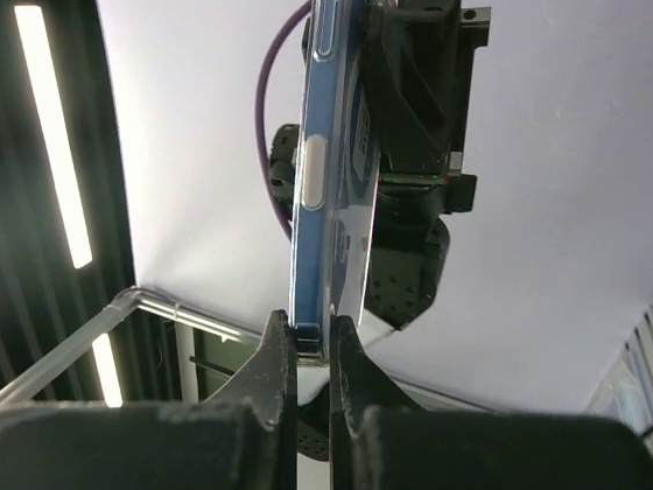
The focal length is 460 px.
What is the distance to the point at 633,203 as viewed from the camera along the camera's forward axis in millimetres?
590

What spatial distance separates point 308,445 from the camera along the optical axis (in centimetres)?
47.8

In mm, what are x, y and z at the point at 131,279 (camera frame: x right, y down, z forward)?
(-1214, 214, 2806)

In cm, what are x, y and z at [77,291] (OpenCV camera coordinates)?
(-132.3, 24.5, 238.5)

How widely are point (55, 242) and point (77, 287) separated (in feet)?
1.059

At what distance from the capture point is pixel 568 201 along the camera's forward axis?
2.028 ft

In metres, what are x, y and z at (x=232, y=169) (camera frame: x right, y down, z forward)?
(-0.161, -0.129, 0.788)

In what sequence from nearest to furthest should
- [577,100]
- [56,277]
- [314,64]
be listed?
[314,64] → [577,100] → [56,277]

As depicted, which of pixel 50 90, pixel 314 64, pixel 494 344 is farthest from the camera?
pixel 50 90

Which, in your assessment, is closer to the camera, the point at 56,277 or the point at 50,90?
the point at 50,90

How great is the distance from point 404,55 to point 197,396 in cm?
416.8

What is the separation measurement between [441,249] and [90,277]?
2.534 m

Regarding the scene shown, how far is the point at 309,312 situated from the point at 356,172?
0.053 metres

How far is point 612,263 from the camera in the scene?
0.636 metres

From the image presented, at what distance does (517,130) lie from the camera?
0.600 m

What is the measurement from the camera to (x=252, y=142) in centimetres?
74.9

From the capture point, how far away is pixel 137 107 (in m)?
0.800

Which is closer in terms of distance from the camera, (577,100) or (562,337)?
(577,100)

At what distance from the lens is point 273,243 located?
2.736ft

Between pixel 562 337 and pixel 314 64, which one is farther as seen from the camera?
pixel 562 337

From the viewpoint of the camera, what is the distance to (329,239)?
5.03 inches

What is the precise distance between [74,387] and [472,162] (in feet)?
9.192

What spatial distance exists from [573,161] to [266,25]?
45.3 cm
